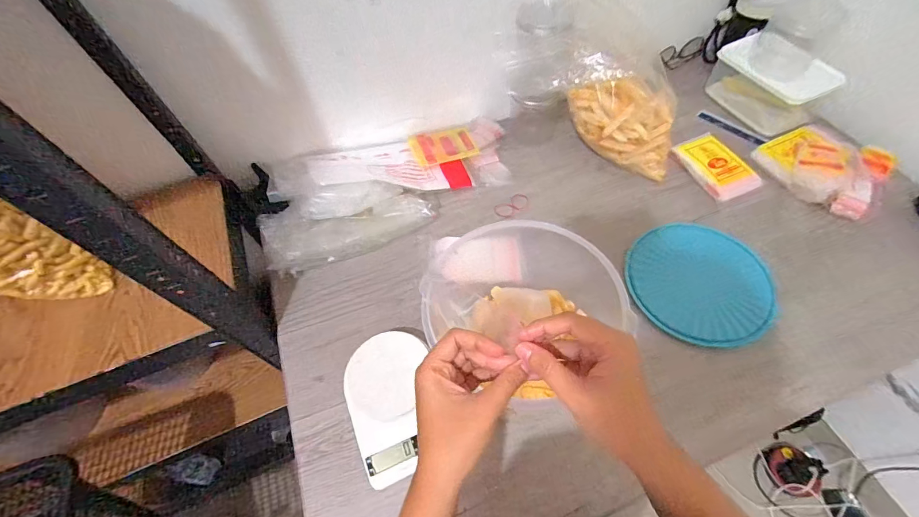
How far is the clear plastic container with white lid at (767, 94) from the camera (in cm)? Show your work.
Edges: (718, 50), (811, 120)
Actual size ~ 22.7 cm
Size in the image = sqrt((811 - 718)**2 + (120 - 50)**2) = 116 px
Focal length ~ 390 px
Depth = focal length * actual size / size in the image = 390 * 22.7 / 116 = 76.3 cm
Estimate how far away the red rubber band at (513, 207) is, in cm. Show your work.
Edges: (497, 215), (528, 197)
Actual size ~ 6.6 cm
Size in the image = sqrt((528 - 497)**2 + (215 - 197)**2) = 36 px
Depth = focal length * actual size / size in the image = 390 * 6.6 / 36 = 71.5 cm
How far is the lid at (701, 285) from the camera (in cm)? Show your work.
Edges: (625, 284), (775, 284)
Actual size ~ 22.5 cm
Size in the image = 775 - 625 = 150 px
Depth = focal length * actual size / size in the image = 390 * 22.5 / 150 = 58.5 cm
